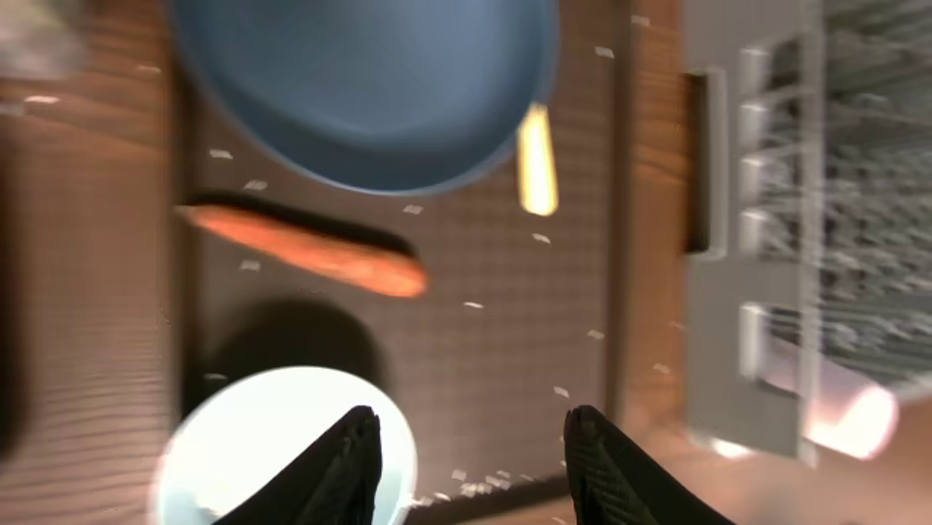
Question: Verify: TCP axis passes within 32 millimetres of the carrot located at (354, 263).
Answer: No

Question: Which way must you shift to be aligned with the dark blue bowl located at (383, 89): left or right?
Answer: I'd say left.

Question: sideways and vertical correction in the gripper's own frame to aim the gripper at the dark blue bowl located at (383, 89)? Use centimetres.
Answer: You'd move 5.2 centimetres to the left and 4.0 centimetres up.

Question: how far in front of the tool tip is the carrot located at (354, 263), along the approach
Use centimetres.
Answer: 16.4 centimetres in the pointing direction.

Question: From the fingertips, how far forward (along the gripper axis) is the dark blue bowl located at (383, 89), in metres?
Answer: The dark blue bowl located at (383, 89): 0.234 metres.

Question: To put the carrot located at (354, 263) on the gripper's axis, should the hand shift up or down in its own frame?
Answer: In the end effector's frame, the vertical direction toward the carrot located at (354, 263) is down.

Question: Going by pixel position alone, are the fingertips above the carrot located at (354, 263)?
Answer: No.

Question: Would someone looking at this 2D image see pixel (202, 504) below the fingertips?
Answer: Yes.

